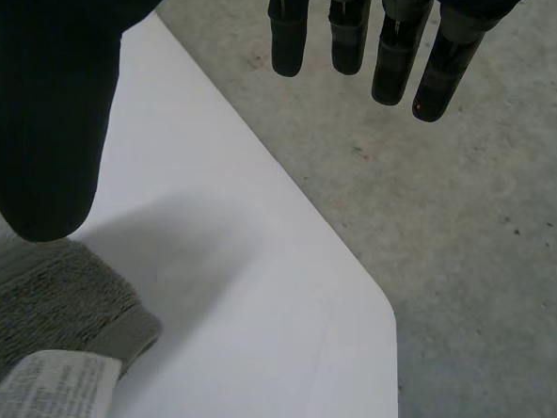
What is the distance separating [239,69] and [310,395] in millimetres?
459

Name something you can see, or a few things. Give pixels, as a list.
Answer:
- white label (43,391)

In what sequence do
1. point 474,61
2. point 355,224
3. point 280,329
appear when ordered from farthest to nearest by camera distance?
point 355,224, point 474,61, point 280,329

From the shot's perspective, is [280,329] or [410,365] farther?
[410,365]

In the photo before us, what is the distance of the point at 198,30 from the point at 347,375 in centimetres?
51.8

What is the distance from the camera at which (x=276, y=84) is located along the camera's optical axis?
0.556 metres

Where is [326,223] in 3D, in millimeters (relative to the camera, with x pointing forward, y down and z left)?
(587, 23, -75)

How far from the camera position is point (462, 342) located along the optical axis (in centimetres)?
59.5

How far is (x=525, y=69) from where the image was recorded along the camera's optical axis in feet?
1.525

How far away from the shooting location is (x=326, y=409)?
307 mm

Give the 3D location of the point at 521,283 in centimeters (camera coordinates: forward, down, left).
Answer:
(54.3, 10.9, -35.6)

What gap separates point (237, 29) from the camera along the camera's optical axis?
0.548 m

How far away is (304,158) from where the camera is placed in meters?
0.578

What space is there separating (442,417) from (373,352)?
32.9 centimetres

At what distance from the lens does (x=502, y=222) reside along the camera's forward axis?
0.526m

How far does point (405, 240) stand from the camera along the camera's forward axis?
0.573 metres

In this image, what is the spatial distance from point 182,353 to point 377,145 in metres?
0.416

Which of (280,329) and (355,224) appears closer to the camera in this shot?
(280,329)
